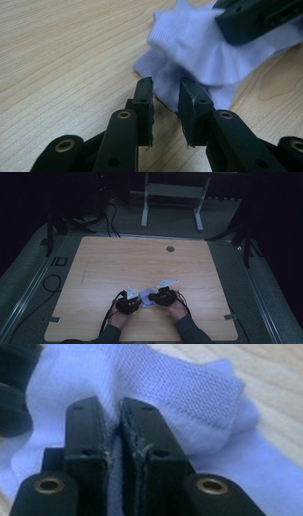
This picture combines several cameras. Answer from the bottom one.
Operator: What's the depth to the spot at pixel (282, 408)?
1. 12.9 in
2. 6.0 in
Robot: 2
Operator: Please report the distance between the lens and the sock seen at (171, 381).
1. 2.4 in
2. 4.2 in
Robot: 2
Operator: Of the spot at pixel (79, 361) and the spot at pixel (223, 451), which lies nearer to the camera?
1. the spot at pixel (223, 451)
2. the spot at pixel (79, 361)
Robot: 2
